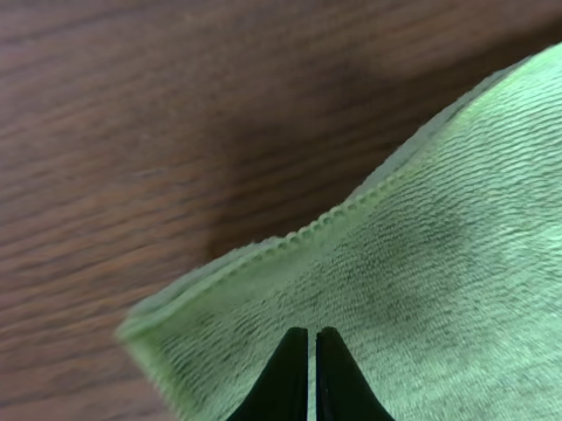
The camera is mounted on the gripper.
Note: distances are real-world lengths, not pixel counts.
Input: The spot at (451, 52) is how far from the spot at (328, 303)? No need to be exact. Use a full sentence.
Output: The spot at (328, 303) and the spot at (451, 52) are 10 cm apart.
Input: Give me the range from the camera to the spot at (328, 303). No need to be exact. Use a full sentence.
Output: By my estimate, the spot at (328, 303) is 12 cm from the camera.
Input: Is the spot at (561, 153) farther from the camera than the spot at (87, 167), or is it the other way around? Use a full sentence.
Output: Of the two, the spot at (561, 153) and the spot at (87, 167), the farther is the spot at (87, 167).
